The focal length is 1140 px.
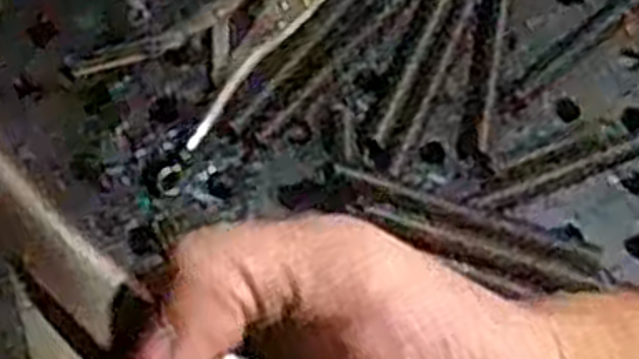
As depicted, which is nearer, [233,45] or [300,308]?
[300,308]

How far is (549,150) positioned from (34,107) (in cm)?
38.5

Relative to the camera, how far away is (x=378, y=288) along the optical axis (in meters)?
0.253

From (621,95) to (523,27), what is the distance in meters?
0.091

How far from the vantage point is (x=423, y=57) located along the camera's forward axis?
88.1cm

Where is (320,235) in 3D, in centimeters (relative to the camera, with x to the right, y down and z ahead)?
(0.0, 1.2, 25.1)

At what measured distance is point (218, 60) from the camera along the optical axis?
852 millimetres

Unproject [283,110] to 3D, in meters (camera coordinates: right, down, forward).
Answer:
(-0.027, -0.051, 0.845)

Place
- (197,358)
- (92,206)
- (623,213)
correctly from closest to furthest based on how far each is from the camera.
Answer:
1. (197,358)
2. (92,206)
3. (623,213)

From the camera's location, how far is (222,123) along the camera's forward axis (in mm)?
831

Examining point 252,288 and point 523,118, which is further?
point 523,118

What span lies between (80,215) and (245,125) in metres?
0.140

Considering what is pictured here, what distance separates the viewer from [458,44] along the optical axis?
2.925 feet

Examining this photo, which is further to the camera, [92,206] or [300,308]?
[92,206]

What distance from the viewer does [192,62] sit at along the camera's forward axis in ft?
2.782

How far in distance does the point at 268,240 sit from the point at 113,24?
2.060ft

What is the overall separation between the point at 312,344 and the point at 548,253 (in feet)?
1.964

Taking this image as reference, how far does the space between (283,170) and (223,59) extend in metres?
0.101

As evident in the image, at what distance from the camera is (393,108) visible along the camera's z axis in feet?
2.829

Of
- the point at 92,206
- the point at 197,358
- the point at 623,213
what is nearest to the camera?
the point at 197,358

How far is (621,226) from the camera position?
86.0 cm

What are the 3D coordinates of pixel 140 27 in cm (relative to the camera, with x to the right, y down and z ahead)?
(-13.6, -11.6, 85.2)

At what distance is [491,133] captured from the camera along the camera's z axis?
87.5cm
